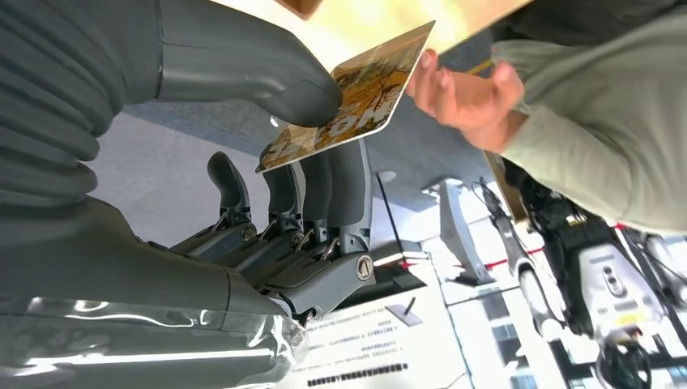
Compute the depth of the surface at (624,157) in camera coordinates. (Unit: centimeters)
60.9 cm
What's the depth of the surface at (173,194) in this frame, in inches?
88.8 in
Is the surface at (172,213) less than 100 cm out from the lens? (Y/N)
N
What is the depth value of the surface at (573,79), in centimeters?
70.0 cm
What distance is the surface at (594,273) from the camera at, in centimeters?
152.9 cm
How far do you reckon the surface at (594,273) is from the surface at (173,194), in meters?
2.353 m
